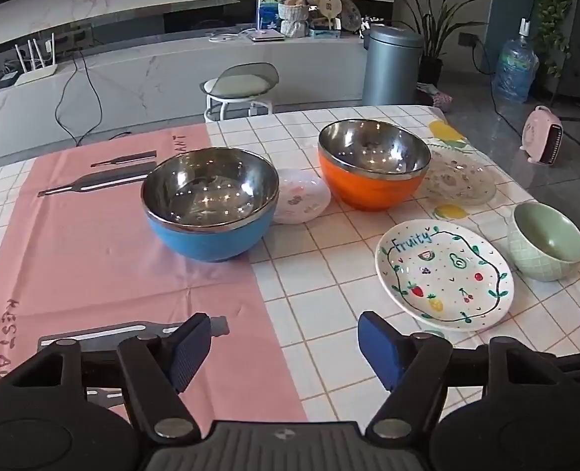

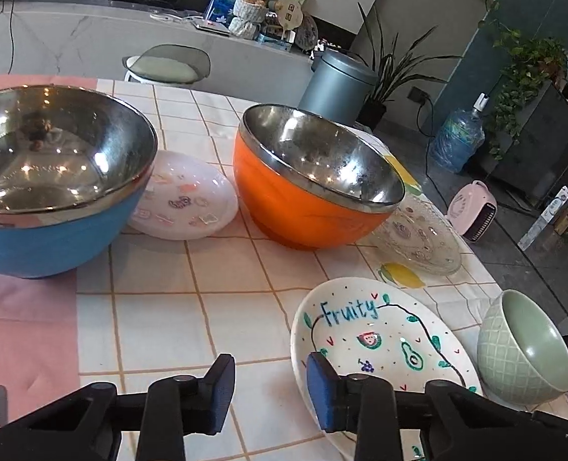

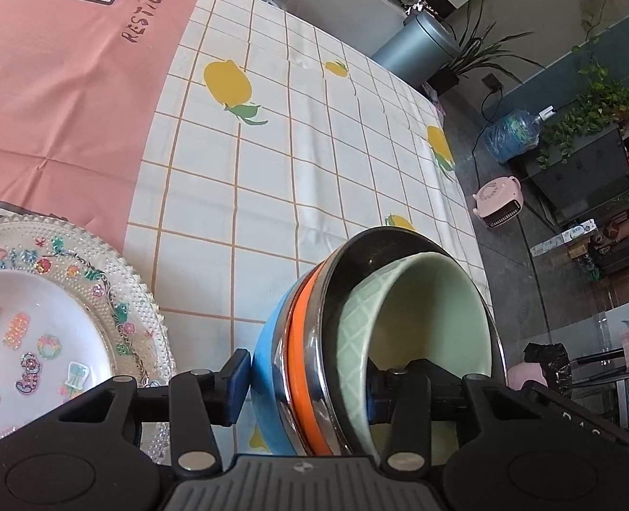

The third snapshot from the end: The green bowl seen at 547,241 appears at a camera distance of 14.2 inches.
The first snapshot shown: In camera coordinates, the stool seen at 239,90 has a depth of 49.2 inches.
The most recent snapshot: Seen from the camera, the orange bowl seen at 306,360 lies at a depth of 4.5 inches.
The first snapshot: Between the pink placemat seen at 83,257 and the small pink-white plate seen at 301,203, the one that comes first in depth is the pink placemat.
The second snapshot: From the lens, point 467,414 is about 3.1 inches away.
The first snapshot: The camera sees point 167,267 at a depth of 13.4 inches.
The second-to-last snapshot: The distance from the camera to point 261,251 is 11.0 inches.
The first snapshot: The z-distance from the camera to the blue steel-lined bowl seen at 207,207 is 13.8 inches.
